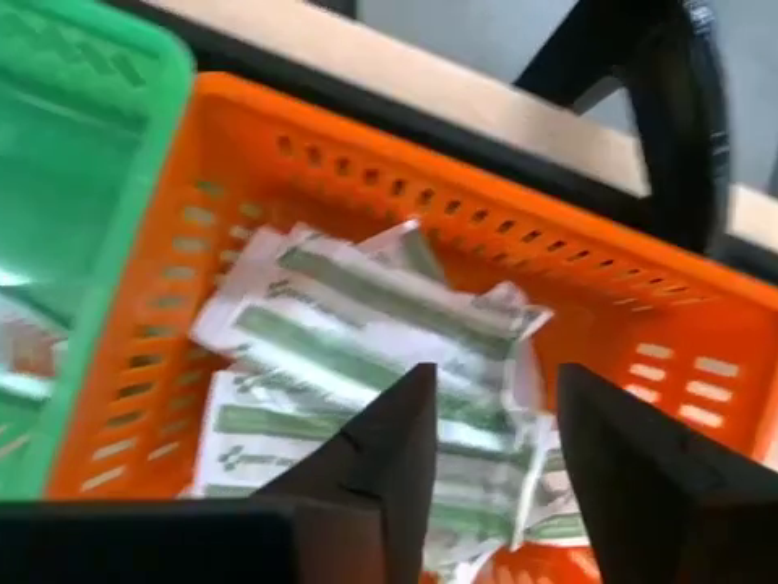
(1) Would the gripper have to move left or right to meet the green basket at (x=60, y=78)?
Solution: left
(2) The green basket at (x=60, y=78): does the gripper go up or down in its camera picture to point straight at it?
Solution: up
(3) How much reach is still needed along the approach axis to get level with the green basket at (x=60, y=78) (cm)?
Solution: 4.6
